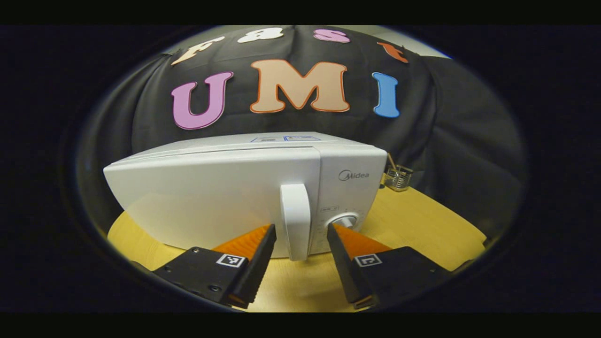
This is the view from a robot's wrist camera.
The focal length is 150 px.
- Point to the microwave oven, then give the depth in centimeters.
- 220,192, 13 cm
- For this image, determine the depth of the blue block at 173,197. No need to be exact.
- There isn't a blue block in this view.
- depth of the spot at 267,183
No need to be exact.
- about 13 cm
